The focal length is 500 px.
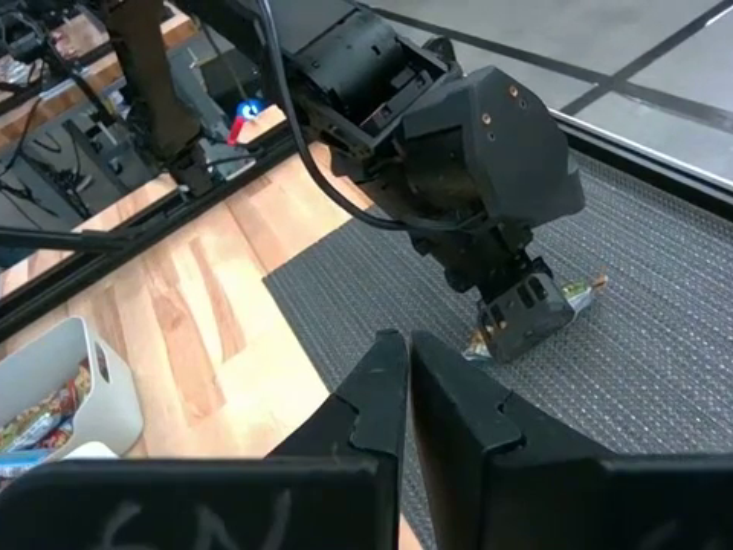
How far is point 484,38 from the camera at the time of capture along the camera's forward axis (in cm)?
257.1

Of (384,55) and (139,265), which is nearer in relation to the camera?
(384,55)

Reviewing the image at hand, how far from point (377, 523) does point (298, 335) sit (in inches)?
18.50

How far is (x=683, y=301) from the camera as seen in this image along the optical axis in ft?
1.263

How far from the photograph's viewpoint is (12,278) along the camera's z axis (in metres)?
0.770

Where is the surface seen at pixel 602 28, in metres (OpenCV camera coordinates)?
(1.090, -1.138, 2.265)

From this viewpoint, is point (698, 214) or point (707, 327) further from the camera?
point (698, 214)

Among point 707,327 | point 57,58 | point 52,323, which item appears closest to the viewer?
point 707,327

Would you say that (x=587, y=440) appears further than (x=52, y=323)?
No

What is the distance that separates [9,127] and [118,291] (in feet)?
3.564

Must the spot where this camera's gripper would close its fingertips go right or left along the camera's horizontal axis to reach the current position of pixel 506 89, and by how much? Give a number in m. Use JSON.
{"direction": "right", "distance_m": 0.056}

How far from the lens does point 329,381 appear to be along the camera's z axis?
45.1cm

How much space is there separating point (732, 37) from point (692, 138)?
25.18 inches

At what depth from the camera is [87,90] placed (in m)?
1.393

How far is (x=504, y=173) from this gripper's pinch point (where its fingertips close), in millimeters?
156

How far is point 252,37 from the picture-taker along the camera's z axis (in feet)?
0.974

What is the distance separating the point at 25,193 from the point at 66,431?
1.425m

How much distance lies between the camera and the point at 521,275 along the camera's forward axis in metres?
0.321

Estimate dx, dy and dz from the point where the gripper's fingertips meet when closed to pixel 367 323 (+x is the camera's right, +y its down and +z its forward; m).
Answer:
(-0.010, 0.029, 0.371)

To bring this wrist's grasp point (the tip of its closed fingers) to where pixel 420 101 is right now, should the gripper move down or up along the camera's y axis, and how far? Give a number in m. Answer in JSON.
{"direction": "up", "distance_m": 0.110}

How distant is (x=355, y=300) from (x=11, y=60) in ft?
6.785

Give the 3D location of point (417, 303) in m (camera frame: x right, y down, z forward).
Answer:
(0.049, 0.027, 0.474)

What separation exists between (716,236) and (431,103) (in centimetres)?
31.0

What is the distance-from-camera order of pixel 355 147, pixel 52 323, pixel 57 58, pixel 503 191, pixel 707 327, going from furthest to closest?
1. pixel 57 58
2. pixel 52 323
3. pixel 707 327
4. pixel 355 147
5. pixel 503 191

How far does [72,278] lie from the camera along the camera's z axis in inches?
27.26

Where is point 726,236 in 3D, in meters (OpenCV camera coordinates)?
(0.298, -0.032, 0.407)

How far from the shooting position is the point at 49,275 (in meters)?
0.708
